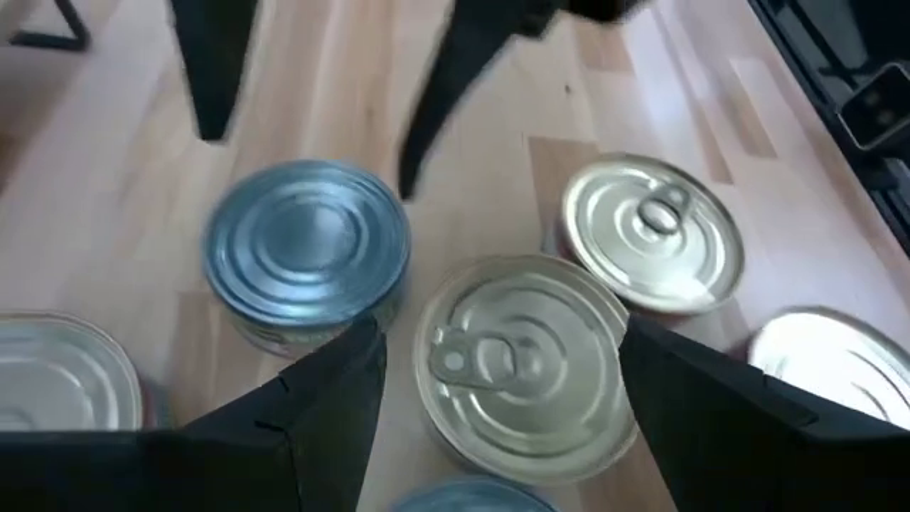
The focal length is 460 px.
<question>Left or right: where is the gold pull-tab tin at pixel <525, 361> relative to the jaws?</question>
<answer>Right</answer>
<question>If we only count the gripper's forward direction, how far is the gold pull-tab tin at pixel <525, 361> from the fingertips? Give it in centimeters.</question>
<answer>4.9 cm</answer>
